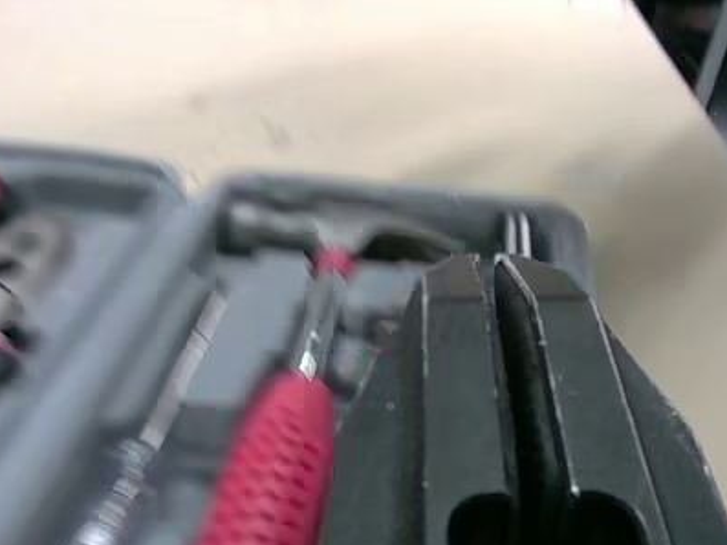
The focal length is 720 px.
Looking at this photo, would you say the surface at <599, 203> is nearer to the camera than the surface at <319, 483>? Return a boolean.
False
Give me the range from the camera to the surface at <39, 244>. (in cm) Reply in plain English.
Estimated at 20.8 cm.
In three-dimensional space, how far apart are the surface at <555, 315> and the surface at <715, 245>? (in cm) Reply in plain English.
~21.9 cm
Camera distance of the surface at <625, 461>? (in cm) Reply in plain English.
Close to 5.8 cm.
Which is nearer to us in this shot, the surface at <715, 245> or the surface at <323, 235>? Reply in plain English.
The closer one is the surface at <323, 235>.
